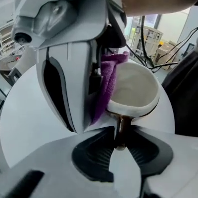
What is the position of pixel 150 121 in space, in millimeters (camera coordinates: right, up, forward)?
(118, -59, 150)

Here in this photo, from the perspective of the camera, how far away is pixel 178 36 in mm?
1021

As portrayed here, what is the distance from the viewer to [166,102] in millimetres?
174

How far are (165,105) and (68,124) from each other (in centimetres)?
24.7

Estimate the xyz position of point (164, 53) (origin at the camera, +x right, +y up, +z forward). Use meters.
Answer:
(1.741, 1.246, 1.339)

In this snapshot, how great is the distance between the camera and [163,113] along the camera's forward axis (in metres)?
0.16

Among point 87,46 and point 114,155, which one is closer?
point 87,46

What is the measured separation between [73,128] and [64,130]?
0.07 meters

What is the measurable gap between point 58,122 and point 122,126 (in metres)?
0.14

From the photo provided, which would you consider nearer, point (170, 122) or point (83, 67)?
point (83, 67)

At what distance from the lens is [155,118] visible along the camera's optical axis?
0.15 metres

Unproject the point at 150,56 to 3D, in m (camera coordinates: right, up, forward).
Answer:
(1.396, 1.181, 1.561)

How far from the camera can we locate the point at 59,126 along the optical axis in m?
0.15

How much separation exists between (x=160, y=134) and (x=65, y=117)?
10.7cm

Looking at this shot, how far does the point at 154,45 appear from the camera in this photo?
1250mm

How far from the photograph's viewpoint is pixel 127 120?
0.07 meters

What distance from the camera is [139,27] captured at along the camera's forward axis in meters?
1.14

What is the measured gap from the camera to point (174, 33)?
1064mm

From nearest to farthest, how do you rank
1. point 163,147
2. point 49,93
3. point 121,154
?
point 163,147
point 49,93
point 121,154

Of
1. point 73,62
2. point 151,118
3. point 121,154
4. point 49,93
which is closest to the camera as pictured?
point 73,62

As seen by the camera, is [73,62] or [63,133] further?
[63,133]

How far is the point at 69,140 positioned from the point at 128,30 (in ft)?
13.38

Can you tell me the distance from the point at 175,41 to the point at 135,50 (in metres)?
1.57
